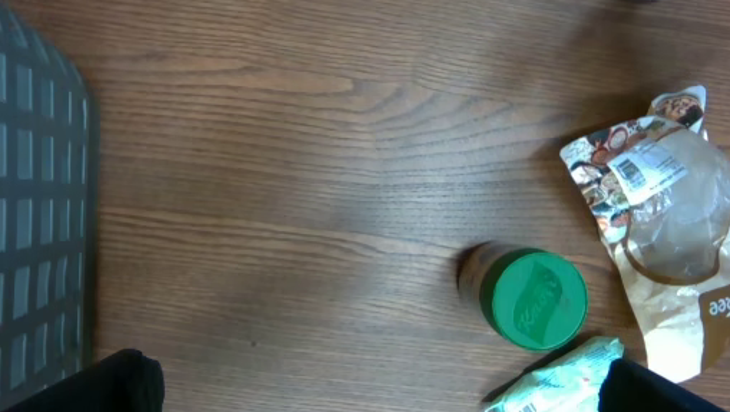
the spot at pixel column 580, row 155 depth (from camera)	34 cm
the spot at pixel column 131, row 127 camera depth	36 cm
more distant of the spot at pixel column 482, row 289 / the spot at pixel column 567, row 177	The spot at pixel column 567, row 177
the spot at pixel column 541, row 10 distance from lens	38 cm
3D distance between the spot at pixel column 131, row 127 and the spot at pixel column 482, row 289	29 cm
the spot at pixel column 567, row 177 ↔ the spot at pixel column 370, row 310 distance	20 cm
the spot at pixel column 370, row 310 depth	38 cm
